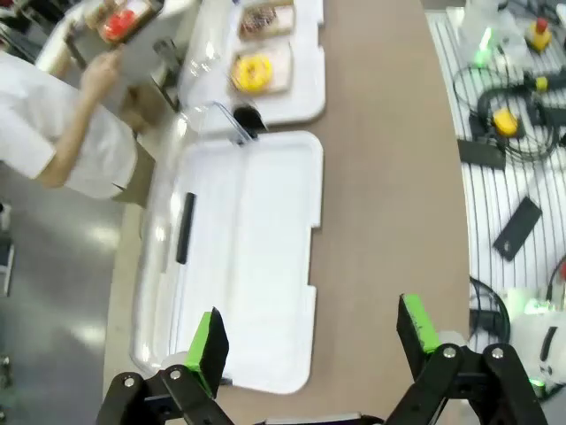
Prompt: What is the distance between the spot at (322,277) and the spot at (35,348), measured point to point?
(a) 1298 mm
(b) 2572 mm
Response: b

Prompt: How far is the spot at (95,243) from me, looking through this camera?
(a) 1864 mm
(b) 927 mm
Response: a

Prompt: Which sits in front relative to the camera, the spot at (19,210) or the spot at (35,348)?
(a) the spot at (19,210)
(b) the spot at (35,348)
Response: b

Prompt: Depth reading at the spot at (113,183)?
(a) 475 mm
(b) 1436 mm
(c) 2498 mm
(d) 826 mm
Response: d

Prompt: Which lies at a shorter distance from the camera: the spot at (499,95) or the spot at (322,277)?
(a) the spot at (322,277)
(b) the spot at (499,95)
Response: a

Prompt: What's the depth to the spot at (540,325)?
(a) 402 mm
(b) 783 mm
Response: a

